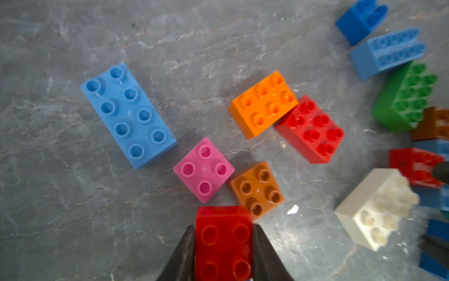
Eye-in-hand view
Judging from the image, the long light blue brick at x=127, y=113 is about 2.5 inches long.
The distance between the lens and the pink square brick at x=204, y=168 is 4.4 inches.
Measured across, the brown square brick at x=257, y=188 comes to 1.2 inches.
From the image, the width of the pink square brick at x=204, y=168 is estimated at 1.2 inches.
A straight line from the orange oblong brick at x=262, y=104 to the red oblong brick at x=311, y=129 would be 1.8 inches long.
